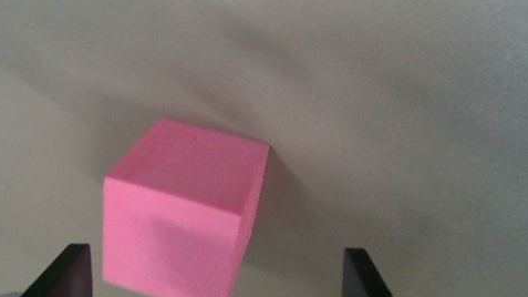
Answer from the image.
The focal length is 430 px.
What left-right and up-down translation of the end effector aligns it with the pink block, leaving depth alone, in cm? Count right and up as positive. [-1.6, +2.5]
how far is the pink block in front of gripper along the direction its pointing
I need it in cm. 1.2
